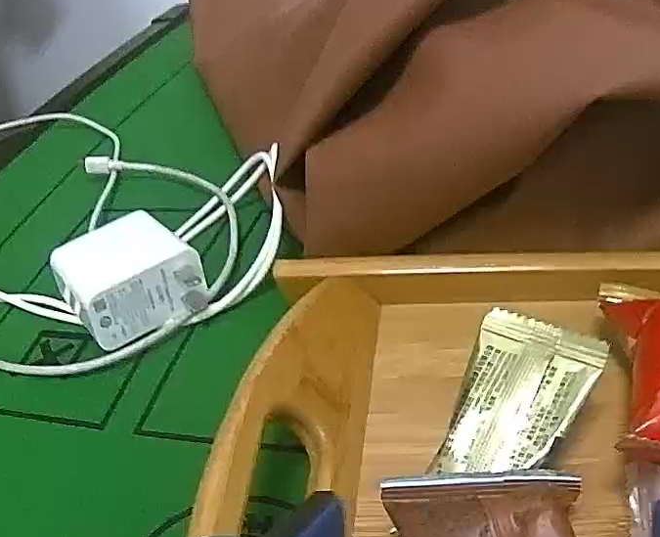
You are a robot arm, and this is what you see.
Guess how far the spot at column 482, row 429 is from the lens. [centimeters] Roughly 20.3 cm.
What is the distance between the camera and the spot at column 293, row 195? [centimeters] Roughly 30.1 cm.
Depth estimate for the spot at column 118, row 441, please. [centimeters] Roughly 26.5 cm.
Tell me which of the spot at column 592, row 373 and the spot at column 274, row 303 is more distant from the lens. The spot at column 274, row 303.
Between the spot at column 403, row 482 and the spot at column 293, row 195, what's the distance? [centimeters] Roughly 14.5 cm.
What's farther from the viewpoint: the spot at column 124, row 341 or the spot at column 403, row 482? The spot at column 124, row 341.
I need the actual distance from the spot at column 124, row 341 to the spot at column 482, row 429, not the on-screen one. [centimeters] Roughly 16.7 cm.
